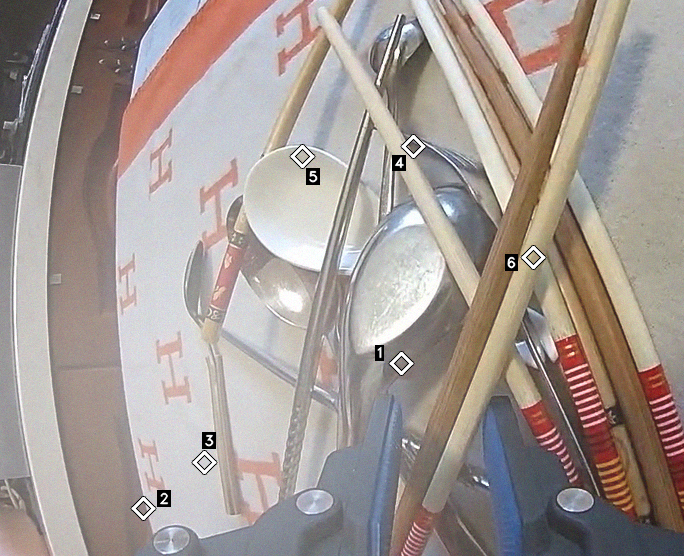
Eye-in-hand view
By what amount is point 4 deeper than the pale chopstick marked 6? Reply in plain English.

My estimate is 5.2 centimeters.

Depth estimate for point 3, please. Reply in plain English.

Point 3 sits about 26.5 centimeters away.

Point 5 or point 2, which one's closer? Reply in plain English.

Point 5, it seems.

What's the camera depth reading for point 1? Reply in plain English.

It's roughly 13.3 centimeters from the lens.

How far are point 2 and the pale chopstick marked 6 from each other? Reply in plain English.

Estimated: 50.7 centimeters.

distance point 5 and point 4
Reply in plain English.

Best guess: 3.9 centimeters.

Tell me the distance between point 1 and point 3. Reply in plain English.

18.9 centimeters or so.

